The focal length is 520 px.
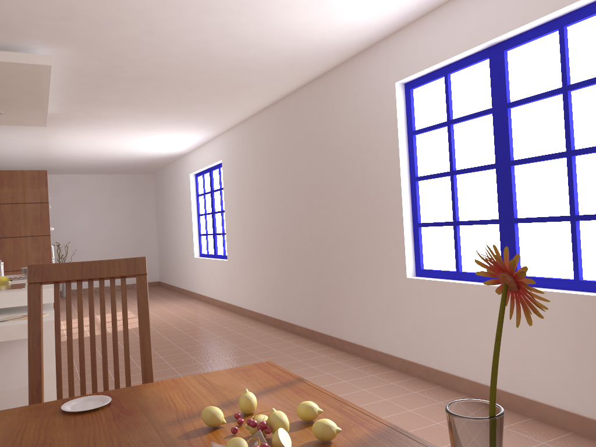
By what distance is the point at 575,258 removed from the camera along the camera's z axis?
105 inches

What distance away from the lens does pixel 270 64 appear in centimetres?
433

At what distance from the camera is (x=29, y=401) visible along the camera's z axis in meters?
1.43

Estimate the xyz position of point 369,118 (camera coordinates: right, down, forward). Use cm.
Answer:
(57, -83, 409)

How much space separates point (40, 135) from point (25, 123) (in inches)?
54.8

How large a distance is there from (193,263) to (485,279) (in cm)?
645

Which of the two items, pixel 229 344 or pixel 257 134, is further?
pixel 257 134

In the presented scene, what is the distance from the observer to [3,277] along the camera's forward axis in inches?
164

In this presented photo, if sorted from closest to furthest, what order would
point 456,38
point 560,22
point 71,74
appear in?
point 560,22
point 456,38
point 71,74

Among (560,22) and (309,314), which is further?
(309,314)

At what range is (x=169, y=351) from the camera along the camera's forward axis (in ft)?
16.3

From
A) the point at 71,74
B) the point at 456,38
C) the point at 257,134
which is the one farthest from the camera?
the point at 257,134

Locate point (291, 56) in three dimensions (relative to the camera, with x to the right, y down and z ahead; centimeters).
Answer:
(-5, -134, 416)

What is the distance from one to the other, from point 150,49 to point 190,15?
0.68 meters

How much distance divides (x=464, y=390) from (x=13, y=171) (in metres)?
5.56

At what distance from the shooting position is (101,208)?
1103 cm

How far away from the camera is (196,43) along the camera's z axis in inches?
148

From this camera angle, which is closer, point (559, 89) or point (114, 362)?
point (114, 362)

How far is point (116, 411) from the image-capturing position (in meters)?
1.14

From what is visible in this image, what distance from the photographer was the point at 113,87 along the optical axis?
470 cm

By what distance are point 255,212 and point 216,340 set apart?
5.57ft

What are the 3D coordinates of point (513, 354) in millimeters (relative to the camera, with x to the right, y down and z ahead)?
(1233, 747, 2952)

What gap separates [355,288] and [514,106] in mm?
2035
